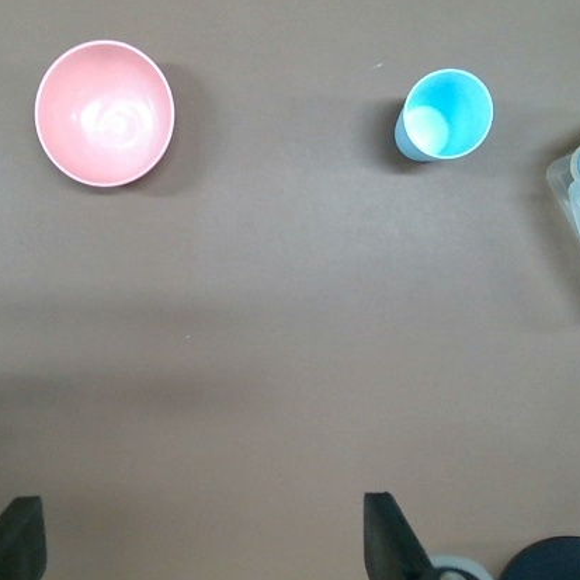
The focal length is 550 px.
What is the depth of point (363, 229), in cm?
55.9
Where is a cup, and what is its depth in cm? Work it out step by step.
Pixel: (445, 117)
Opposite edges: (443, 69), (443, 159)
Span in the image = 159 - 69 = 90 px
True span ≈ 8.5 cm
Distance from the camera = focal length · true span / span in the image = 550 · 8.5 / 90 = 51.9 cm
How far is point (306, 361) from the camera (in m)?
0.577
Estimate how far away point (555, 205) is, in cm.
54.6
